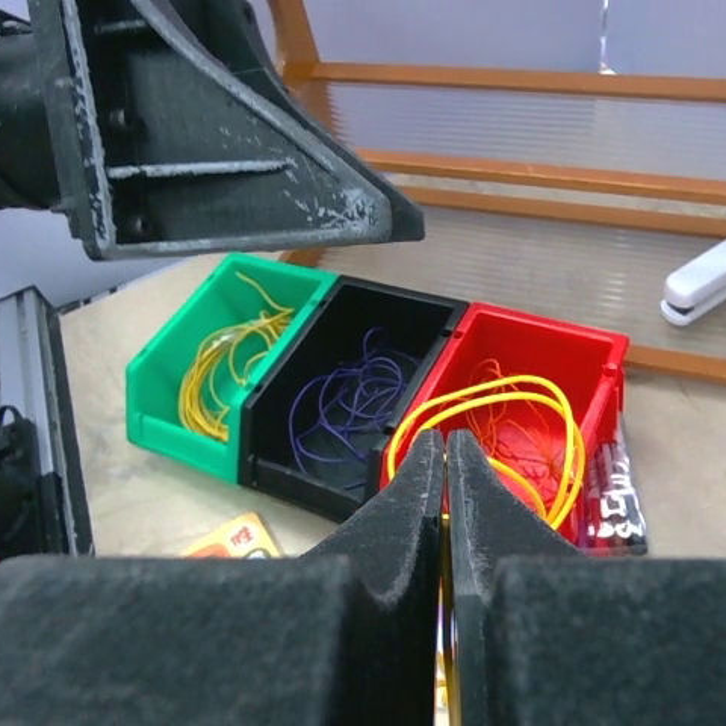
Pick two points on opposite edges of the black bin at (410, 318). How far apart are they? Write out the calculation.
True span: about 18.1 cm
Edges: (285, 499), (389, 286)
Span in the image = sqrt((389 - 285)^2 + (499 - 286)^2) = 237 px
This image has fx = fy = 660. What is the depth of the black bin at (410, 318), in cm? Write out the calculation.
Depth = focal length * true span / span in the image = 660 * 18.1 / 237 = 50.4 cm
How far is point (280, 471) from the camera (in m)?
0.466
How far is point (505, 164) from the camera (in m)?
0.482
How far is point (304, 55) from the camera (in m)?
0.590
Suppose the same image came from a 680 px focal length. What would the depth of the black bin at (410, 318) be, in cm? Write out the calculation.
Depth = focal length * true span / span in the image = 680 * 18.1 / 237 = 51.9 cm
